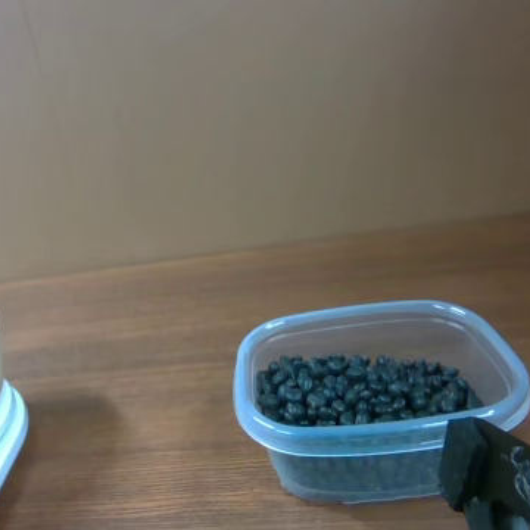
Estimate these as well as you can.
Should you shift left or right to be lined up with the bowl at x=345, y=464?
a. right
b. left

a

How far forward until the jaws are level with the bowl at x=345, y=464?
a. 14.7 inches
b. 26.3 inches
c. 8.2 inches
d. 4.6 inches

d

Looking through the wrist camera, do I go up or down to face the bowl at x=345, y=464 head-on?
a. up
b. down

b

